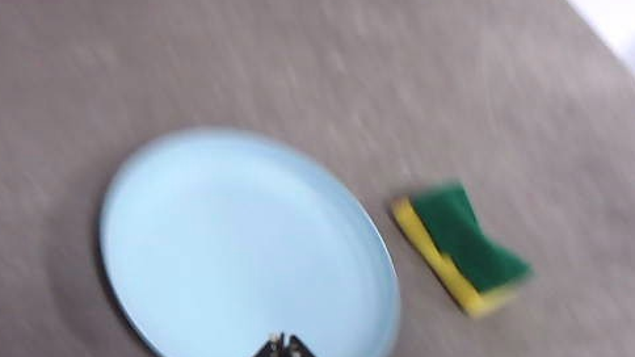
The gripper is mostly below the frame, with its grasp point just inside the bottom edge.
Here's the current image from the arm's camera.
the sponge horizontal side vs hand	Right
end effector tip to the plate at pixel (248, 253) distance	27cm
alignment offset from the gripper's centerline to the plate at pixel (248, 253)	2cm to the left, 8cm down
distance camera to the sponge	45cm
